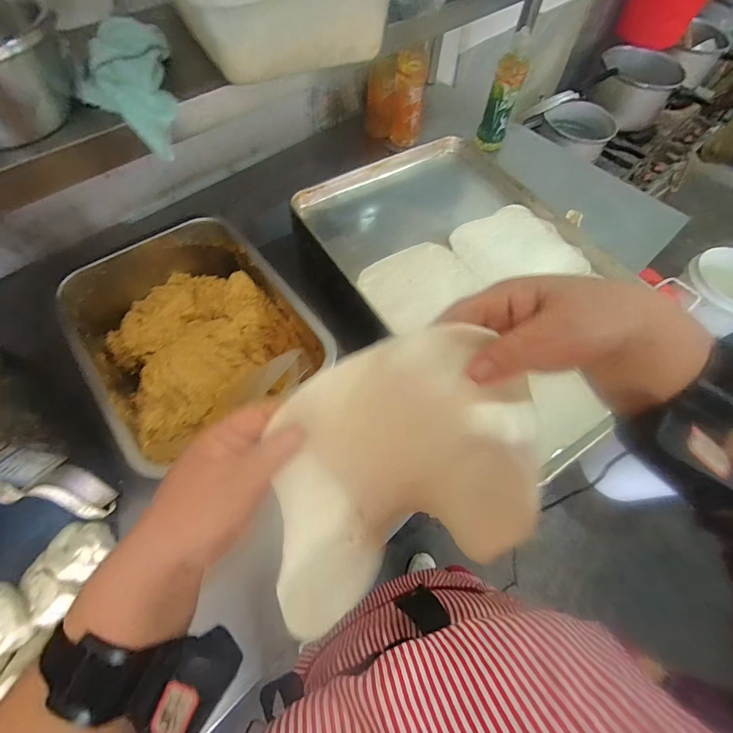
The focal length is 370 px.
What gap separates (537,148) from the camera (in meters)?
0.93

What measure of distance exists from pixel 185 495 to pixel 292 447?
0.221ft

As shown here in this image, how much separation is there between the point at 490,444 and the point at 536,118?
1.76 m

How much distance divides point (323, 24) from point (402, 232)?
0.33 m

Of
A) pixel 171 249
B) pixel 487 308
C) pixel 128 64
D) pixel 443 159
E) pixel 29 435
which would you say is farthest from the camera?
pixel 443 159

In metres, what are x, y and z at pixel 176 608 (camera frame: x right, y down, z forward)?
(-0.117, 0.150, 0.228)

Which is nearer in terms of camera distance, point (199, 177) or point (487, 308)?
point (487, 308)

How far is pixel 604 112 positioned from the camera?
4.631ft

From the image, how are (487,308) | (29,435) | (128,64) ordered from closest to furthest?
(487,308), (29,435), (128,64)

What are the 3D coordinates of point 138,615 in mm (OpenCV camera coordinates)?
(-129, 141, 209)

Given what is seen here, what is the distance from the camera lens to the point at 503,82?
0.79 meters

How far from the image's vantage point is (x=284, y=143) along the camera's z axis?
3.011 feet

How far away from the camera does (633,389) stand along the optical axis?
0.757 ft

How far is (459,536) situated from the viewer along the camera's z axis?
28.8cm

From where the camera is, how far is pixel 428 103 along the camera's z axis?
104.1cm

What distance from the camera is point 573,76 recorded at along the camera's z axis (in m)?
1.62

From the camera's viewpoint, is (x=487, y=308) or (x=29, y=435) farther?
(x=29, y=435)

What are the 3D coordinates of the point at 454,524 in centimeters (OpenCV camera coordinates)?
(6.8, 12.2, 28.5)

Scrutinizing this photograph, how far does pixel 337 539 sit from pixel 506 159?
1029 millimetres

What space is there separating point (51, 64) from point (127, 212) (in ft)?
1.37

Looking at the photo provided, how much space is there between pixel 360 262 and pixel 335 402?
0.44m

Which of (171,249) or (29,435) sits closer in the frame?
(29,435)

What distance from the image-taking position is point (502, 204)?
2.357 feet
